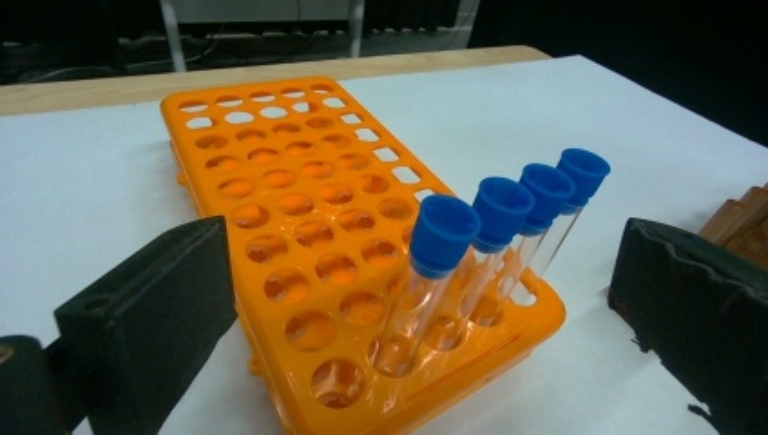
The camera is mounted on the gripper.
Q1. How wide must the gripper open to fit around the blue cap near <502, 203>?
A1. 0.015 m or so.

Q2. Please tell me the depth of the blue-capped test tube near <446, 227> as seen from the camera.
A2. I'd estimate 0.103 m.

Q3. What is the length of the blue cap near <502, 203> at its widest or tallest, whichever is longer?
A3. About 0.022 m, I think.

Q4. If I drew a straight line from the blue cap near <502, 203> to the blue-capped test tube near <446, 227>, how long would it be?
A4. The distance is about 0.023 m.

